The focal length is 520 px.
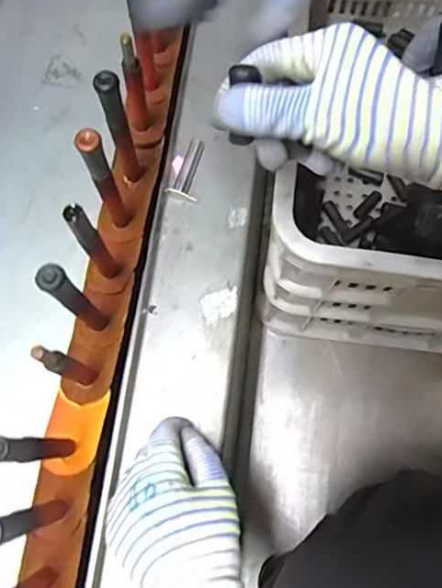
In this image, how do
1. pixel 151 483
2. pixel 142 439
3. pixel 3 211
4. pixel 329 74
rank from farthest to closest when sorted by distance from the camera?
pixel 3 211, pixel 142 439, pixel 151 483, pixel 329 74

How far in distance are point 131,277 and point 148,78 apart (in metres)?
0.214

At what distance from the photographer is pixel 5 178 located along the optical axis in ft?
1.805

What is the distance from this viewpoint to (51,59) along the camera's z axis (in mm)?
592

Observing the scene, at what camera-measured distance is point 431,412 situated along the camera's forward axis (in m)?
0.658

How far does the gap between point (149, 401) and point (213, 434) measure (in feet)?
0.218

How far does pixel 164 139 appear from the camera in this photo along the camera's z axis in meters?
0.541

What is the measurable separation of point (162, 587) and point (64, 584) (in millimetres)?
102

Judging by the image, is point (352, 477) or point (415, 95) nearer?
point (415, 95)

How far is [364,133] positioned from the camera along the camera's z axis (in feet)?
0.958

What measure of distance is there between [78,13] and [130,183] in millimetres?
252

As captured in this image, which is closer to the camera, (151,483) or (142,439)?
(151,483)

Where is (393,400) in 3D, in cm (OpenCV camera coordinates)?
(21.8, 13.4, 65.9)

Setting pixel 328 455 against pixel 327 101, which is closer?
pixel 327 101

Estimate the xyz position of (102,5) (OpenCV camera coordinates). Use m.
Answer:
(-0.141, -0.344, 0.605)

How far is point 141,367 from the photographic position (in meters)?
0.494

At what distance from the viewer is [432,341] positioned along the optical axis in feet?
2.136

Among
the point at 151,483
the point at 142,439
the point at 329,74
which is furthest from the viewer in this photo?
the point at 142,439

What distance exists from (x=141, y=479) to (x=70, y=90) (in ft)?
1.401

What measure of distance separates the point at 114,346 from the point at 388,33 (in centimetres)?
65.3

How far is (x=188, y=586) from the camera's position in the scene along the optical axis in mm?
370

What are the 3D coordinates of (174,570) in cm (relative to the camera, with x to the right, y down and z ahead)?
(-3.3, 19.5, 37.7)

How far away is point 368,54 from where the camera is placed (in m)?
0.291
